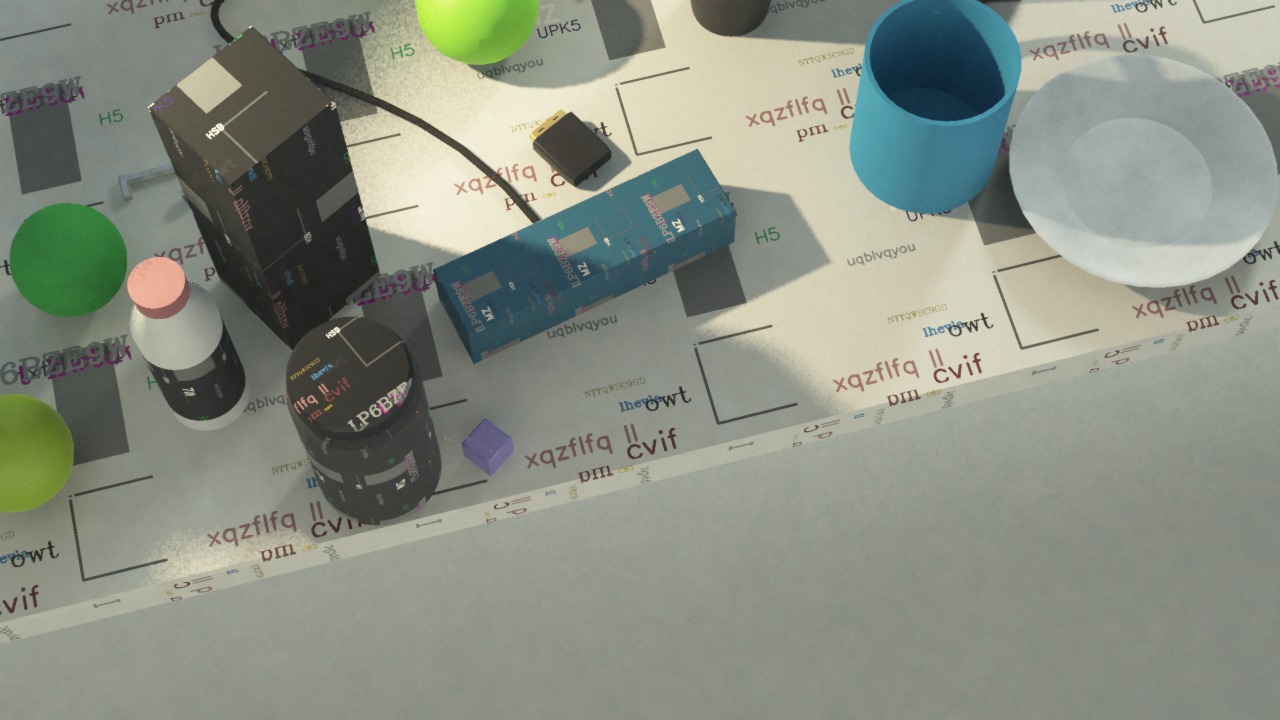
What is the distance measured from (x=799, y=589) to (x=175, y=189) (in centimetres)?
74.0

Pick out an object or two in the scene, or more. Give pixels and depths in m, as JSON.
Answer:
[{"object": "jar", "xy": [364, 420], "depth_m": 1.082}, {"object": "plug", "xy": [569, 147], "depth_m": 1.293}]

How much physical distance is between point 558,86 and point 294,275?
9.19 inches

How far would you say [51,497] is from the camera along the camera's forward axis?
1192mm

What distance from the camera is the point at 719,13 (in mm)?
1311

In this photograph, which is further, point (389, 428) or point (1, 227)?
point (1, 227)

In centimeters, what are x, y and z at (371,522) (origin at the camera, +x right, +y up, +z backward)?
(-15.1, -9.1, -119.5)

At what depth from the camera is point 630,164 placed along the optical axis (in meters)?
1.301

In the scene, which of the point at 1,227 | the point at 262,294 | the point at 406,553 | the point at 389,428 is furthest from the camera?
the point at 406,553

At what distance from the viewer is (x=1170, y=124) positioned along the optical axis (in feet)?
4.280

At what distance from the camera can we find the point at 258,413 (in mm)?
1234

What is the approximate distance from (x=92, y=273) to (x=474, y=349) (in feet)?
0.729

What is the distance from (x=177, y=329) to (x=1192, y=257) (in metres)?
0.590

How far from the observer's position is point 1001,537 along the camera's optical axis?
1843mm

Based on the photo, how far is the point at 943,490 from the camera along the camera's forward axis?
1.862 m

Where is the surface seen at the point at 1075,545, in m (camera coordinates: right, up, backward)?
(0.378, -0.161, -1.840)

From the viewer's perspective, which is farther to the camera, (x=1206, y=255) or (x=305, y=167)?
(x=1206, y=255)

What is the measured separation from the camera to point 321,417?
108.3 centimetres
